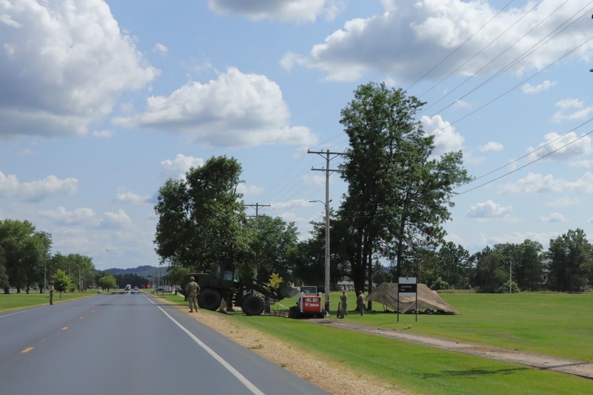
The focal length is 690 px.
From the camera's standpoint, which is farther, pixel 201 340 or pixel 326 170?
pixel 326 170

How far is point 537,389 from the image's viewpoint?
13.5m

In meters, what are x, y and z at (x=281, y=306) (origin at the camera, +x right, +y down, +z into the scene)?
(-1.31, 9.60, 61.03)

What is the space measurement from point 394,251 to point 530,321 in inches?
844

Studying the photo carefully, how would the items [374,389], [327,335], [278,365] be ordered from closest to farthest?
[374,389] → [278,365] → [327,335]

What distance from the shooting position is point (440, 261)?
63938mm

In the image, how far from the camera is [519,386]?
13766 millimetres

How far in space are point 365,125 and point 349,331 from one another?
32.4 meters

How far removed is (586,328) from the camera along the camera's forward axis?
3288 cm

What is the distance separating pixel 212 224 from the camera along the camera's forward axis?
194 ft

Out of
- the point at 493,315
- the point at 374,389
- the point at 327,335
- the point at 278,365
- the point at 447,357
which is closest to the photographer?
the point at 374,389

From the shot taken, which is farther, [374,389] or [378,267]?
[378,267]

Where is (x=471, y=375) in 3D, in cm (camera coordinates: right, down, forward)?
(387, 393, 1528)

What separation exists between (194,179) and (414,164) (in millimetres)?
20313

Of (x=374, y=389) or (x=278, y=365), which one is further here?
(x=278, y=365)

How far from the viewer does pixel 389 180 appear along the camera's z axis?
5756 centimetres

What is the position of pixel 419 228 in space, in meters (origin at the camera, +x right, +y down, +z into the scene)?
(10.61, 2.69, 59.78)

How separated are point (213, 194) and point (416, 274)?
1969 centimetres

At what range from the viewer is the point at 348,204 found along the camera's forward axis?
198 feet

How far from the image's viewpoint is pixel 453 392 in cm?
1229

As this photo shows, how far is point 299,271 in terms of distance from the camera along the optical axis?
63.0 metres

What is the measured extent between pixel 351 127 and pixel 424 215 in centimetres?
996

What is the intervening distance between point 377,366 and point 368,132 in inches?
1774
